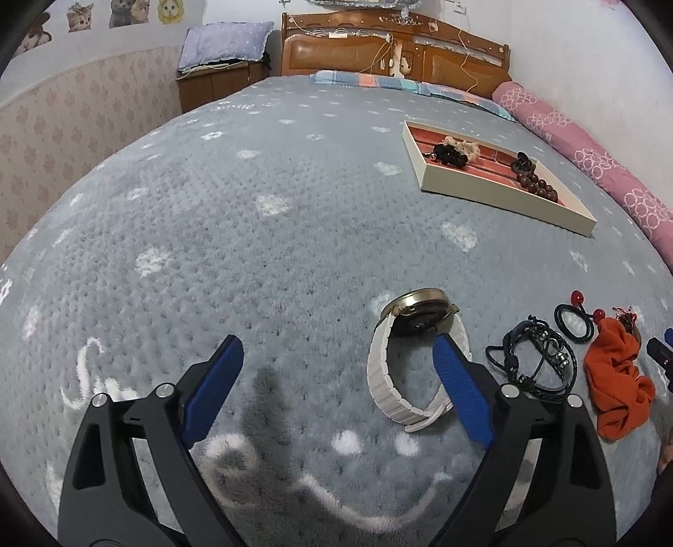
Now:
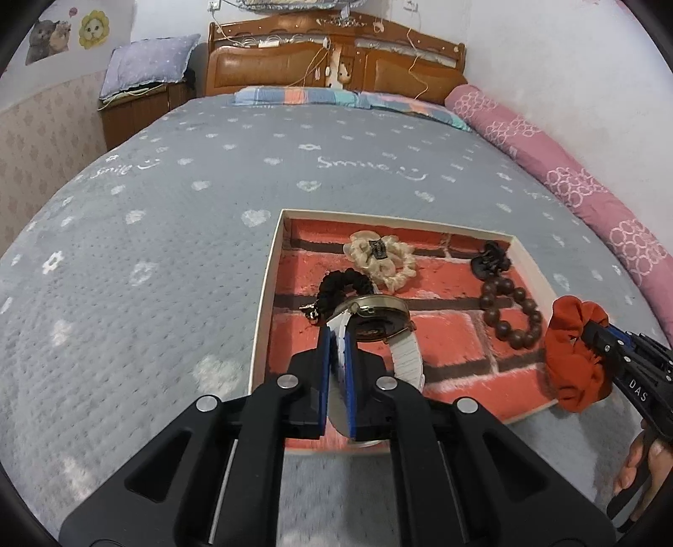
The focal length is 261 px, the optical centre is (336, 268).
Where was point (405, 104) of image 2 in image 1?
[459, 95]
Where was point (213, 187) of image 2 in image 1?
[341, 117]
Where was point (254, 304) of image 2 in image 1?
[398, 153]
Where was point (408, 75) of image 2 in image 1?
[460, 70]
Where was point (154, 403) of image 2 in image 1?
[350, 173]
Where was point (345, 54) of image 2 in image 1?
[406, 49]
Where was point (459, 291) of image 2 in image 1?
[505, 174]
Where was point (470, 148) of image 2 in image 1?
[513, 130]
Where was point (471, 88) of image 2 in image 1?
[514, 85]
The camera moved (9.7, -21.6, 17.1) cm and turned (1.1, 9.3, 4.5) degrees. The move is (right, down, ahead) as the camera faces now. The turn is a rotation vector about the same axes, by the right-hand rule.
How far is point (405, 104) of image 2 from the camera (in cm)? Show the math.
In image 1: (459, 95)
Lens distortion: too large to triangulate
Depth by eye ~ 117.6 cm
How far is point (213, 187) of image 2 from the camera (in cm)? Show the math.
In image 1: (341, 117)
Lens distortion: too large to triangulate
Depth by eye ~ 38.1 cm
